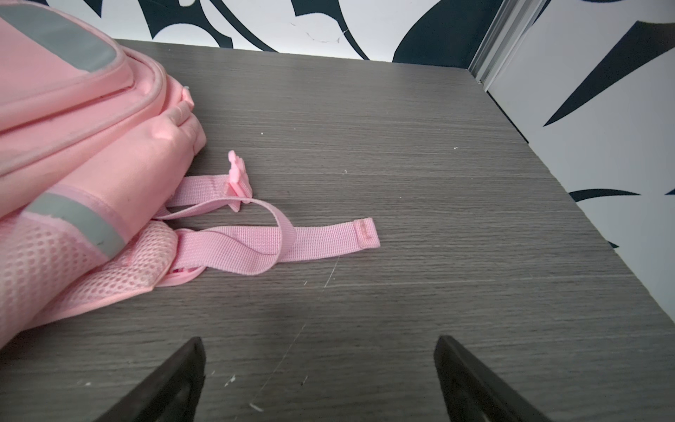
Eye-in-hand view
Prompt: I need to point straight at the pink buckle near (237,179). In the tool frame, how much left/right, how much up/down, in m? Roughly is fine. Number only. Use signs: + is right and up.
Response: (-0.06, +0.03)

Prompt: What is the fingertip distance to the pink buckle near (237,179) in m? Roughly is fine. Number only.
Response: 0.12

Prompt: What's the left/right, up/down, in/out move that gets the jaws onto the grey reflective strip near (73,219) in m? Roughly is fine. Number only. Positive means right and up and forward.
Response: (-0.11, +0.04, +0.03)

